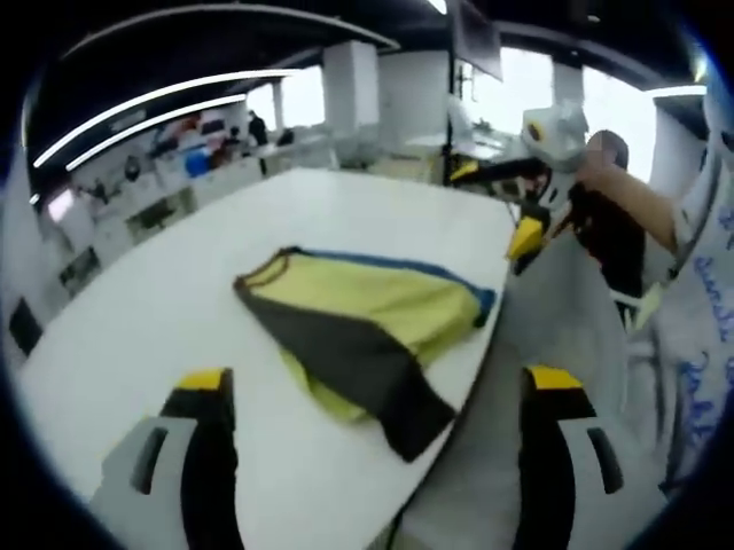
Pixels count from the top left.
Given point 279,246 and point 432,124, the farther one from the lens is point 432,124.
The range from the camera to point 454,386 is 27.4 cm.
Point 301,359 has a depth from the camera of 29.0 cm.
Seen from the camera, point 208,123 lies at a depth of 331.8 cm.
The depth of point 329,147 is 251.5 cm.
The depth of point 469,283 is 43.1 cm.
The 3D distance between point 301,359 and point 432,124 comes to 506.1 cm.
